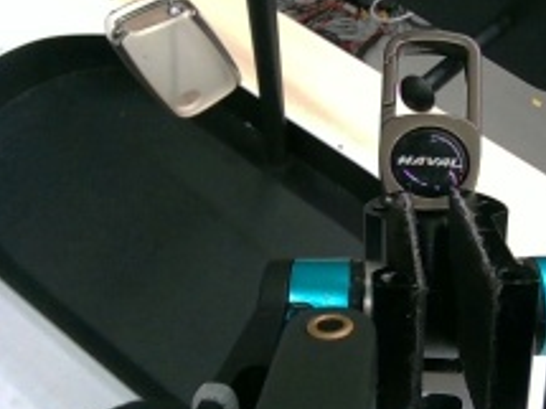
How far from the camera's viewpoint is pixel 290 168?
1.072ft

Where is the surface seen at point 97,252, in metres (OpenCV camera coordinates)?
(-0.088, 0.025, 0.305)

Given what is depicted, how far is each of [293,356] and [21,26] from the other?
1.277 ft

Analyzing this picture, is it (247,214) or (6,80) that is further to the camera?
(6,80)

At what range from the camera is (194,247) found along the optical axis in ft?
1.00

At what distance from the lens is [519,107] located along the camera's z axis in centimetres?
117.7

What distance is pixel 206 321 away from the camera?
0.932ft

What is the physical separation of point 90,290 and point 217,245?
2.57 inches

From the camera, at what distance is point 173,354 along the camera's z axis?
0.28m

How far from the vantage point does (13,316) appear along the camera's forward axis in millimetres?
289

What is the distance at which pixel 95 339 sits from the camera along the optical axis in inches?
11.08

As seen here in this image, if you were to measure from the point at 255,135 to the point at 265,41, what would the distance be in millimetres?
101

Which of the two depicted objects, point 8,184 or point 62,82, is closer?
point 8,184

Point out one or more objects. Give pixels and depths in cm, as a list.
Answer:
- metal key fob [430, 148]: 9.0 cm

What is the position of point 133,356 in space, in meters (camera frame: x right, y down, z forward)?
(-0.065, 0.073, 0.277)

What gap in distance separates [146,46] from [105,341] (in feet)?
0.46

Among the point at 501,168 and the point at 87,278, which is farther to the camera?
the point at 501,168

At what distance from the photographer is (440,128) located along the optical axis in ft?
0.29
